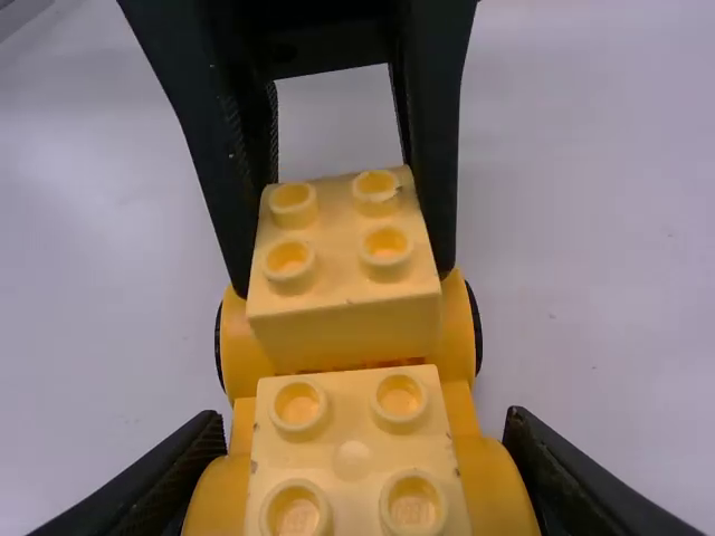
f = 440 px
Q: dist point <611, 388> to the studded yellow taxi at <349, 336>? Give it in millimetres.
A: 77 millimetres.
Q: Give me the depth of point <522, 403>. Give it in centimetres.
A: 11.1 centimetres.
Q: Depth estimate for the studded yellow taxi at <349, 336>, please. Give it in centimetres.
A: 7.9 centimetres.
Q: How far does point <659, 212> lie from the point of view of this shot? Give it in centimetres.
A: 15.3 centimetres.
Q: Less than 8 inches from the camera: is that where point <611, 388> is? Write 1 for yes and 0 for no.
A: 1
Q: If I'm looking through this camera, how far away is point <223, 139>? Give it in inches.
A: 3.1 inches.
